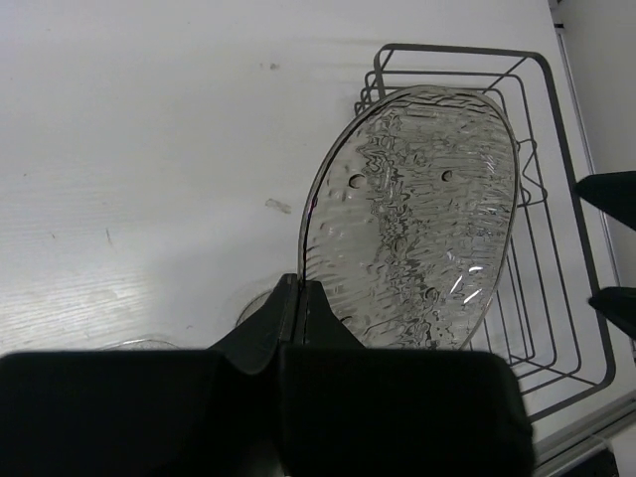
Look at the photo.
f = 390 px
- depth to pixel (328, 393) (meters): 0.032
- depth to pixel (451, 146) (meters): 0.183
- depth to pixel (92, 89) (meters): 0.382
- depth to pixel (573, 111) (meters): 0.660
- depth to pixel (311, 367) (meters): 0.034
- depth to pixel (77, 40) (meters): 0.382
